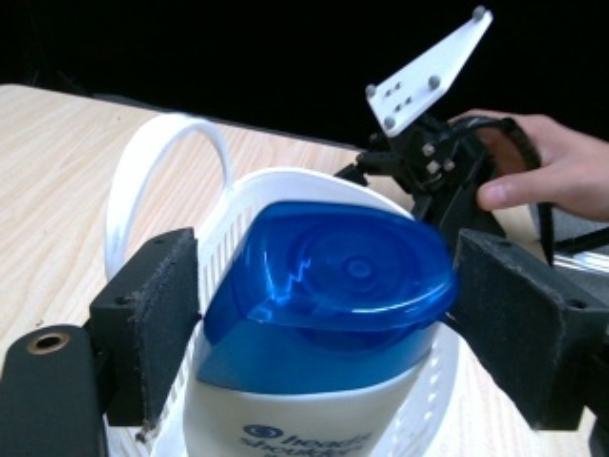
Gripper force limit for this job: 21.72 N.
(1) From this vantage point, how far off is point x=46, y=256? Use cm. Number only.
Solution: 28.4
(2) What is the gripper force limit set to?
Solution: 21.72 N
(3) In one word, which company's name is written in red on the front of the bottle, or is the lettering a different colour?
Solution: Blue
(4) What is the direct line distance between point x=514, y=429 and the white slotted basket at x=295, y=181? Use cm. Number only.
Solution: 18.7
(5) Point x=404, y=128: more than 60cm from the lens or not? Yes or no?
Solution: no
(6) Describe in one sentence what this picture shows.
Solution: A bottle with a translucent blue cap sits in a white slotted basket on a wooden table between black gripper jaws, while a hand holds a black device with a white plate behind it.
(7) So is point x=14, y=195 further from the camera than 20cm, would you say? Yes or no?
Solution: yes
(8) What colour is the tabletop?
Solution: The tabletop is a light wood colour.
